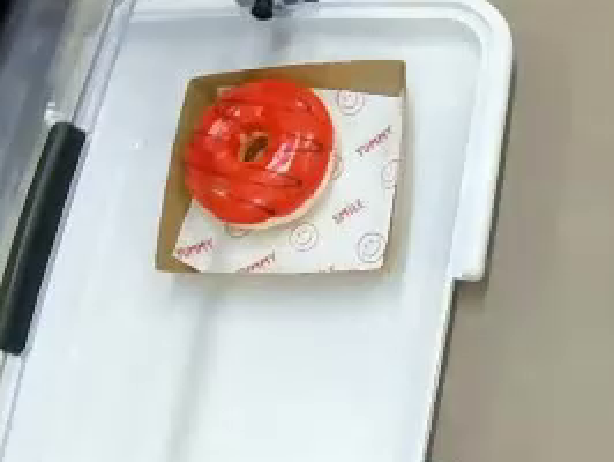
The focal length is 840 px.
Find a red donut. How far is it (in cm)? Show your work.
Location: (257, 158)
Edges: (212, 211), (313, 94)
Span in pixels = sqrt((313 - 212)^2 + (211 - 94)^2) = 155 px
Actual span: about 9.0 cm
Distance from the camera = focal length * actual span / span in pixels = 840 * 9.0 / 155 = 48.8 cm
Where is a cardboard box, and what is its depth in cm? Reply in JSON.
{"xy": [370, 77], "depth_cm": 48.8}
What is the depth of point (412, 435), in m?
0.421
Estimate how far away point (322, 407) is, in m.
0.450
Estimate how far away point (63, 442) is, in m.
0.481
